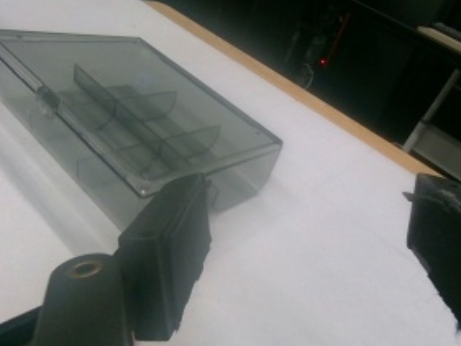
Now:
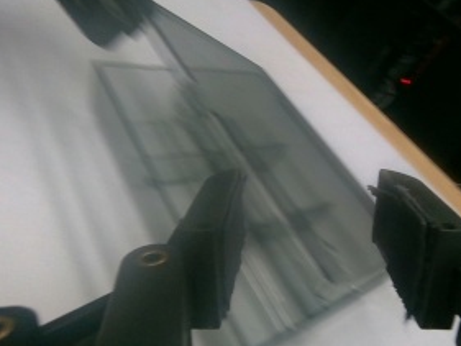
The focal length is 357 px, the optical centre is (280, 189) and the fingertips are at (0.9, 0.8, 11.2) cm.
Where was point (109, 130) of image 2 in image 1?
[13, 101]
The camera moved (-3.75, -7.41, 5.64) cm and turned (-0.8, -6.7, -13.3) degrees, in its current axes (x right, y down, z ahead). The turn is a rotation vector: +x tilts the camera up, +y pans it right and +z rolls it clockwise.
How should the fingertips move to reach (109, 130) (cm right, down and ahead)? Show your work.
Same point in image 1: (13, 101)
Lens distortion: small
With the camera's turn undone = (13, 101) rotated by (0.8, 6.7, 13.3) degrees = (97, 52)
Disparity in y = 52 − 130 = -78 px
Pixels from centre = 52 − 189 = -137 px
Depth = (focal length × move down − pixels from centre × move ahead) ÷ disparity = (357 × (-7.41) − (-137) × 5.64) ÷ (-78) = (-2645.37 − (-772.68)) ÷ (-78) = -1872.69 ÷ (-78) = 24.0 cm
Right of the camera ≈ -11.7 cm
Down from the camera ≈ -4.0 cm
From the fingertips = (right, down, depth) − fingertips = (-11.7, -4.0, 24.0) − (0.9, 0.8, 11.2) = (-12.6, -4.8, 12.8) cm
Between the fingers? no
